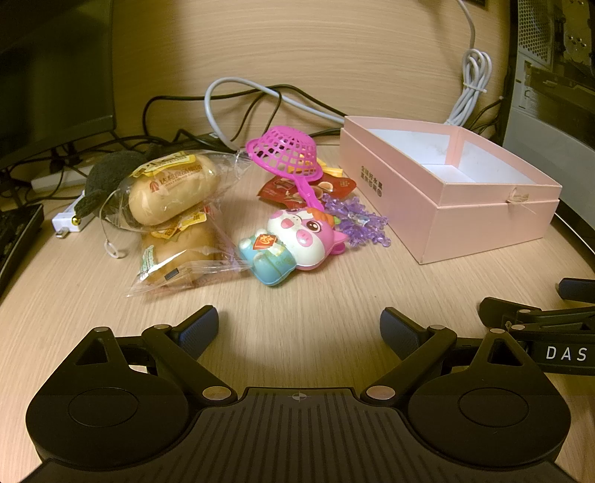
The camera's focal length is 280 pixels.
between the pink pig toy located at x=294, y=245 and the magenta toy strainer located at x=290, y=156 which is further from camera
magenta toy strainer
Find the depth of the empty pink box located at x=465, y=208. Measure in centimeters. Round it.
17
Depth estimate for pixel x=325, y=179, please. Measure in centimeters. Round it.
26
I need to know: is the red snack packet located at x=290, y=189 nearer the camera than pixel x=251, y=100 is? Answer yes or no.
Yes
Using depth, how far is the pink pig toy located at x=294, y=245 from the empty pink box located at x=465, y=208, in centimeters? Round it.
12
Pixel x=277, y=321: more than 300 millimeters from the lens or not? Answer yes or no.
No
